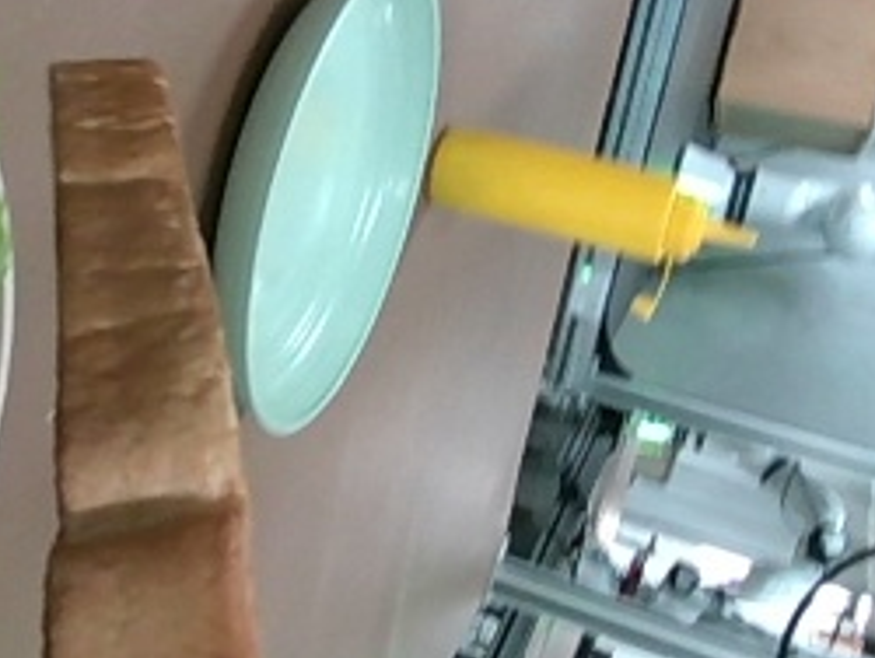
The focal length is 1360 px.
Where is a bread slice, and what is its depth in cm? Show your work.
Location: (148, 593)
Opposite edges: (50, 570), (250, 570)
Apparent size = 250 - 50 = 200 px
Actual size ≈ 1.9 cm
Depth = focal length × actual size / apparent size = 1360 × 1.9 / 200 = 12.9 cm
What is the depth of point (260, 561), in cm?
69.7
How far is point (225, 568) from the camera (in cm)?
12.7
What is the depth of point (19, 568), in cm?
43.9
